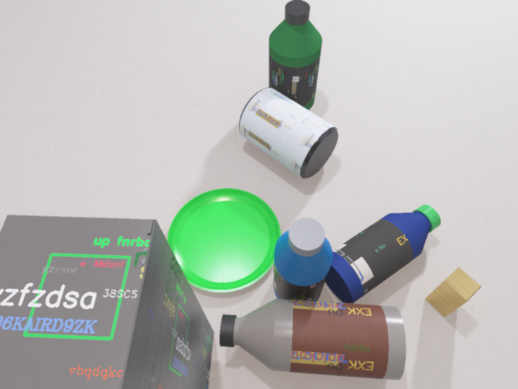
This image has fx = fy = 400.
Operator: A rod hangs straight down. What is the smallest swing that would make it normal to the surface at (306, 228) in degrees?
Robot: 0 degrees
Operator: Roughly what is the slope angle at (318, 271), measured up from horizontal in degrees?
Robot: 63 degrees
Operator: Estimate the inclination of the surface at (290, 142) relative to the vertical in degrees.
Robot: 44 degrees
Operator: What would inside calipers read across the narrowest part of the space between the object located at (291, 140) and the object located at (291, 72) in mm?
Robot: 9 millimeters
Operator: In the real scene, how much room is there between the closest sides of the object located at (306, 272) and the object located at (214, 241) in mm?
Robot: 7 millimeters
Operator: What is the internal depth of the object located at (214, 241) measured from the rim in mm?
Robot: 8 millimeters
